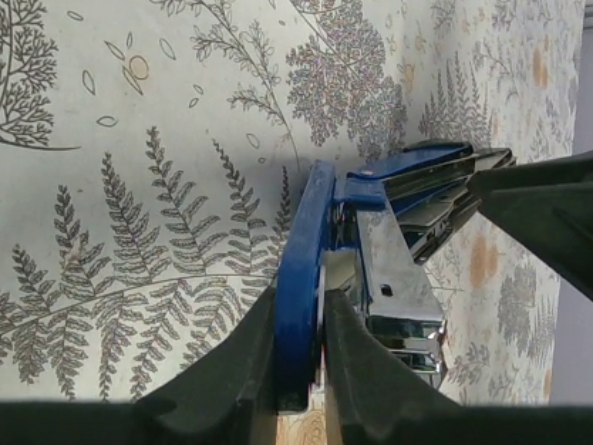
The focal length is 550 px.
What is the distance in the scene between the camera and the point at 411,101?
339mm

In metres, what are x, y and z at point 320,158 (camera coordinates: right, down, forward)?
(0.011, -0.030, 0.261)

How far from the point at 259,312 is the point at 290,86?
0.141m

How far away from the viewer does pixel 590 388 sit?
770 millimetres

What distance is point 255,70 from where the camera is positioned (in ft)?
0.723

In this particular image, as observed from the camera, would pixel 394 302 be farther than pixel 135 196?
No

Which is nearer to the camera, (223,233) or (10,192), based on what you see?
(10,192)

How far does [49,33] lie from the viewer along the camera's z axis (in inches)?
5.97

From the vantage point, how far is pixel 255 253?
0.226 meters

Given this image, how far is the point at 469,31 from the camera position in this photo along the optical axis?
418 millimetres

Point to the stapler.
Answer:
[310,223]

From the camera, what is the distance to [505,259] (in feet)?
1.733

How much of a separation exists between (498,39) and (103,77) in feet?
1.332

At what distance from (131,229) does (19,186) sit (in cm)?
3.8

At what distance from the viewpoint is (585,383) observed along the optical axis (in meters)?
0.775

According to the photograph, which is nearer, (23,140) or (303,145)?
(23,140)

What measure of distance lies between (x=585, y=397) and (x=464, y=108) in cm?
56.9

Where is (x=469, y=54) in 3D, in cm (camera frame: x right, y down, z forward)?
(13.3, -12.9, 42.1)
